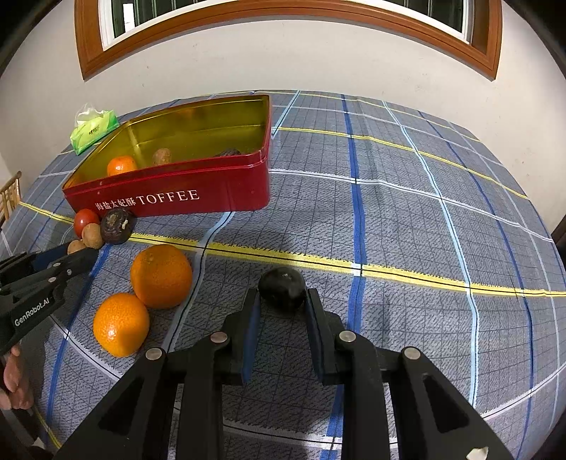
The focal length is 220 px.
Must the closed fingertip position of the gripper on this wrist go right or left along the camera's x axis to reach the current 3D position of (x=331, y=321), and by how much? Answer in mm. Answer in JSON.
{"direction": "right", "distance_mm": 20}

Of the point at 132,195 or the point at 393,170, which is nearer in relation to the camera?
the point at 132,195

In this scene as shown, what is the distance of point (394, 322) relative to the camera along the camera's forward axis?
0.118 m

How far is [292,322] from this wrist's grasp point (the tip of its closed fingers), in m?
0.015

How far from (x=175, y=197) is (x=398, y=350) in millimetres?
195

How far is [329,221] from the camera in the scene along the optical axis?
16.9 centimetres

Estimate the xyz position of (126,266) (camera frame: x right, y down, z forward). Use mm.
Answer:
(-127, 21, 143)

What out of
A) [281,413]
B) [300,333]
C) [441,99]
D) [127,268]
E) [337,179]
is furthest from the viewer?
[441,99]

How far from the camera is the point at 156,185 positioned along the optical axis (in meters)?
0.149

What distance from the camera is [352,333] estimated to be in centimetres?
7.8

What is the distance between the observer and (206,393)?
50 millimetres

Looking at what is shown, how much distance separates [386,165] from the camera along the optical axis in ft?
0.735

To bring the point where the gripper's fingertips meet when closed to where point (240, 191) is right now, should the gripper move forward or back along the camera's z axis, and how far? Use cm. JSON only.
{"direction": "forward", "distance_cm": 3.1}

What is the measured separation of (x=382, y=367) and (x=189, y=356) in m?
0.069

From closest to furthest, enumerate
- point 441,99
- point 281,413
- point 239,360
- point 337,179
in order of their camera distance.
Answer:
1. point 239,360
2. point 281,413
3. point 337,179
4. point 441,99

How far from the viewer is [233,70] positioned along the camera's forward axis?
490 mm

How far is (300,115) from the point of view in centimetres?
31.8

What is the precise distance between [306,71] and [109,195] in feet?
1.945

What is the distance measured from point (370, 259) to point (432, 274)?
0.054 m

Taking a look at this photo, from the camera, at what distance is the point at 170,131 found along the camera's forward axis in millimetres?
274

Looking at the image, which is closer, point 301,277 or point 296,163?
point 301,277

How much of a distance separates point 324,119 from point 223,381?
1.168 ft

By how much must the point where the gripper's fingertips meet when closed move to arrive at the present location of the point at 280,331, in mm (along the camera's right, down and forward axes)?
(-2, 16, -11)

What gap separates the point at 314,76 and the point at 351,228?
563 mm

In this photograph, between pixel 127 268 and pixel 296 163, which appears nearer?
pixel 127 268

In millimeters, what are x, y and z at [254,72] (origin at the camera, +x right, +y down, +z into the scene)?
(-83, -489, 496)

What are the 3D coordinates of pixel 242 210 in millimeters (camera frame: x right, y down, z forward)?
(-32, -24, 176)
